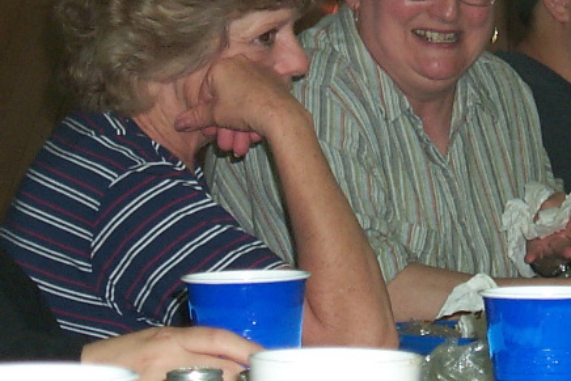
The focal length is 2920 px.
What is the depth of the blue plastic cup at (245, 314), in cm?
256.8
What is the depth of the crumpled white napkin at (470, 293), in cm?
298.2
